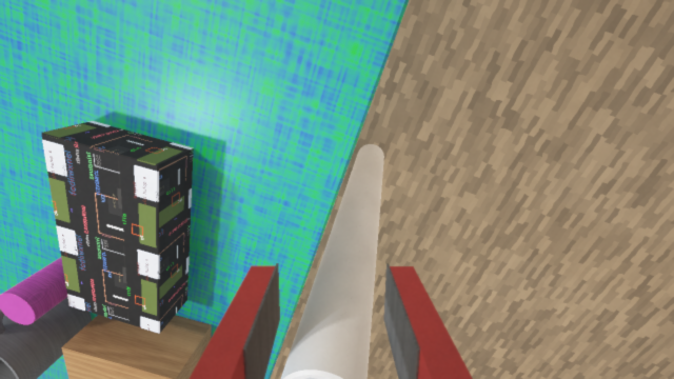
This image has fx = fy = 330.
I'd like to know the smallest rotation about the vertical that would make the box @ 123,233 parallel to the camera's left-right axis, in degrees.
77
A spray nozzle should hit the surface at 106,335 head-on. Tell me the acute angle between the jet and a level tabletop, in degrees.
0
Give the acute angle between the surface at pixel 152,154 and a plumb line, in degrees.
0
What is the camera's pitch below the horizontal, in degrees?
66
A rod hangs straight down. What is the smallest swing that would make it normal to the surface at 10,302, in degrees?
0
